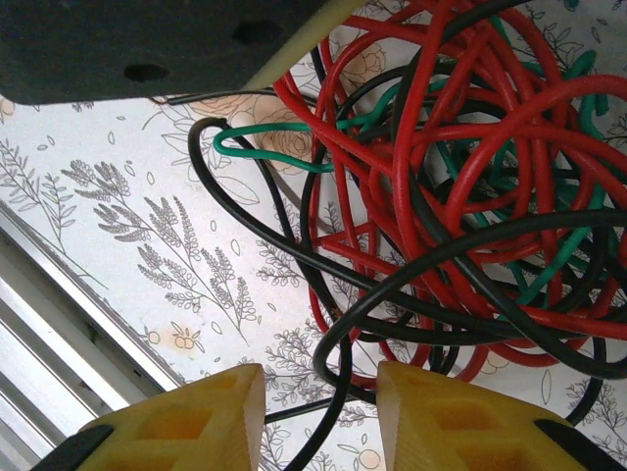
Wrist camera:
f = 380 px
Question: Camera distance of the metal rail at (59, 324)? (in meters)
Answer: Roughly 0.180 meters

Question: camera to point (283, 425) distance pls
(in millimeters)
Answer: Roughly 165 millimeters

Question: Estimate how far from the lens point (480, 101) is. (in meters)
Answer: Roughly 0.124 meters

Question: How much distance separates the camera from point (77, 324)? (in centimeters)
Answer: Roughly 18.1 centimeters

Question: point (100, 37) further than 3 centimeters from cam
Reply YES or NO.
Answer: YES

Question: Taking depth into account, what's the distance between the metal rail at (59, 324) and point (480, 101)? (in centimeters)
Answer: Roughly 20.3 centimeters

